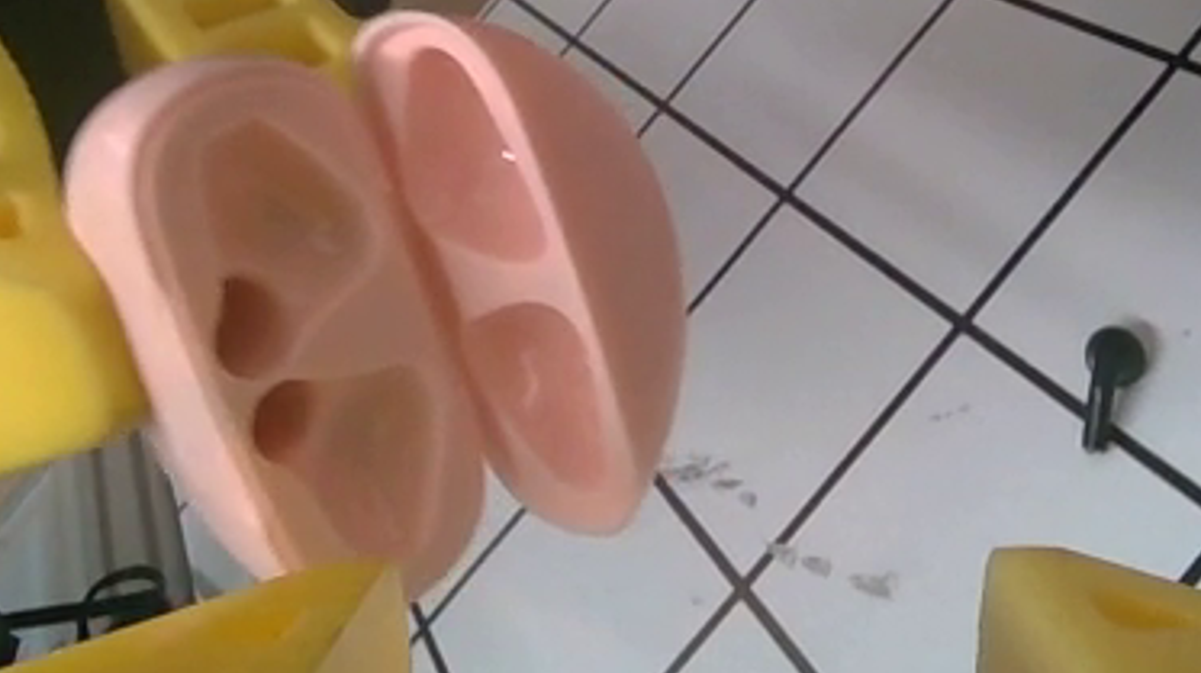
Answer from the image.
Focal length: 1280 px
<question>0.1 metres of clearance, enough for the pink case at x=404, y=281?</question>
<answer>yes</answer>
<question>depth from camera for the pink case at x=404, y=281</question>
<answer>about 11 centimetres</answer>
